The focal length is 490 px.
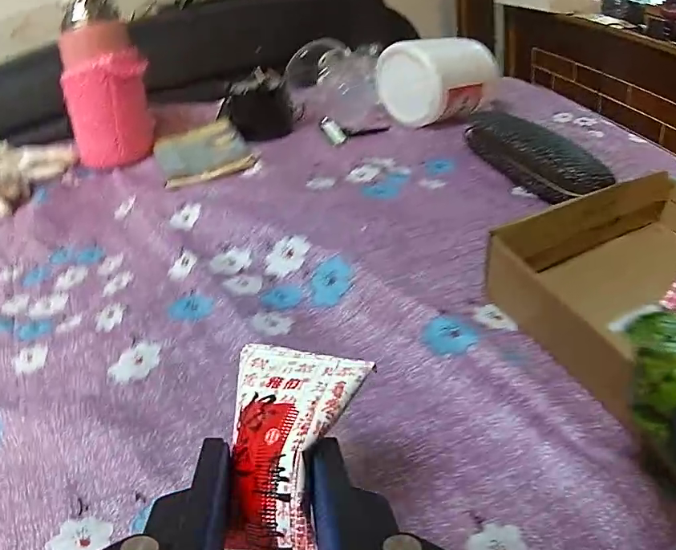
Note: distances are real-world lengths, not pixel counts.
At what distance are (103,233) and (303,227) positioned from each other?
154mm

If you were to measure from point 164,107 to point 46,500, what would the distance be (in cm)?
47.2

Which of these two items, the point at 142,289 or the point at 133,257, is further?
the point at 133,257

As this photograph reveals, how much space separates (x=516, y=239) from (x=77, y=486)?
23.9 centimetres

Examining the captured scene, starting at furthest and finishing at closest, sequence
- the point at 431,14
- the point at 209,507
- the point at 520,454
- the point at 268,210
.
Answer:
the point at 431,14, the point at 268,210, the point at 520,454, the point at 209,507

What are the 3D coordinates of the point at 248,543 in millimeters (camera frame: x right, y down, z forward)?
(-19, 61, 100)

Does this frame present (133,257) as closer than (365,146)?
Yes

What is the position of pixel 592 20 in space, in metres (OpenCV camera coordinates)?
(0.628, -0.618, 0.961)

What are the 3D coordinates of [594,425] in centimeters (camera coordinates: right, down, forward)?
(11.2, 6.0, 18.4)

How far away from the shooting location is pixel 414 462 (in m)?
0.178

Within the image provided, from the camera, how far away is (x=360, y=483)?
0.554 ft

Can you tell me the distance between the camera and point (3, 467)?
167mm

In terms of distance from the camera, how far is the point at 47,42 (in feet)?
4.051

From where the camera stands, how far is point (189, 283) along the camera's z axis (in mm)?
267

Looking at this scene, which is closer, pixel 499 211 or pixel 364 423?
pixel 364 423

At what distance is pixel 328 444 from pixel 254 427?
1.9 cm

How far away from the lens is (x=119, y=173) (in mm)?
425

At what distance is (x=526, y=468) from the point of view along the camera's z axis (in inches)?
6.77

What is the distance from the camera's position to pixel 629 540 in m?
0.139

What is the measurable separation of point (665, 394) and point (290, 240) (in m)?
0.216

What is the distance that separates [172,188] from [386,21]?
1.309 m

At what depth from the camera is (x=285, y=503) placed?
102 millimetres

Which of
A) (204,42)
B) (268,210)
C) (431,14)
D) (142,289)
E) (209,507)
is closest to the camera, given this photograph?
(209,507)
